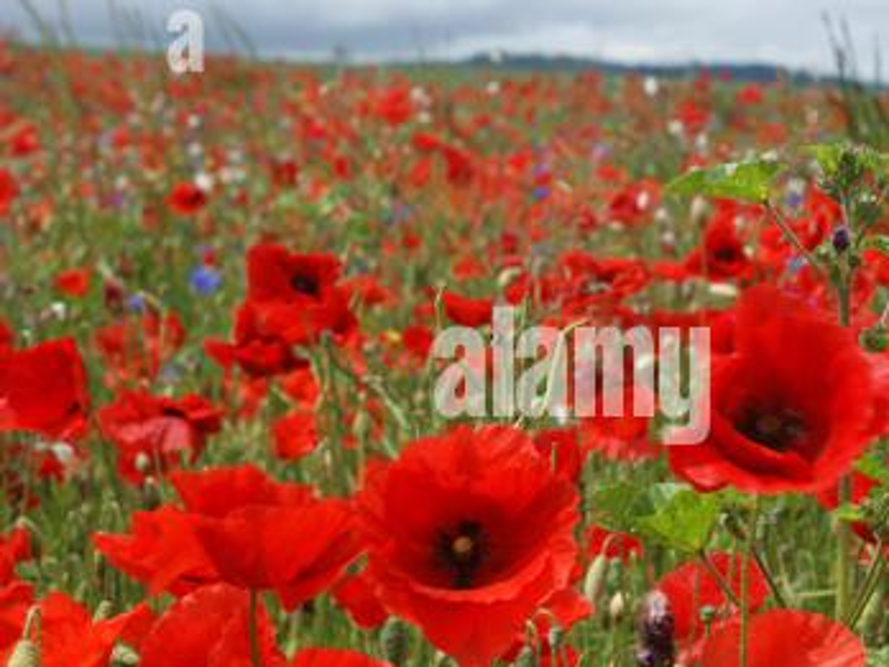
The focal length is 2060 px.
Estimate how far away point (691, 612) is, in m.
0.724
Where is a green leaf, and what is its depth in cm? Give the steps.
Position in the image: (729, 180)
Endpoints: (665, 190), (777, 175)
Apparent size = sqrt((777 - 665)**2 + (190 - 175)**2) = 113 px
Real size ~ 3.5 cm
Distance from the camera = focal length * real size / apparent size = 2060 * 3.5 / 113 = 63.8 cm
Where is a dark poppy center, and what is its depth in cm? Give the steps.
Position in the image: (772, 430)
Endpoints: (737, 425), (805, 433)
Apparent size = sqrt((805 - 737)**2 + (433 - 425)**2) = 68 px
Real size ~ 1.9 cm
Distance from the camera = focal length * real size / apparent size = 2060 * 1.9 / 68 = 57.6 cm
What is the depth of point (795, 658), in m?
0.582
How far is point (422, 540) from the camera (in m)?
0.564
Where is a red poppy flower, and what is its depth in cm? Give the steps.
Position in the image: (238, 537)
Endpoints: (95, 537), (356, 537)
Apparent size = 356 - 95 = 261 px
Real size ~ 7.0 cm
Distance from the camera = focal length * real size / apparent size = 2060 * 7.0 / 261 = 55.2 cm
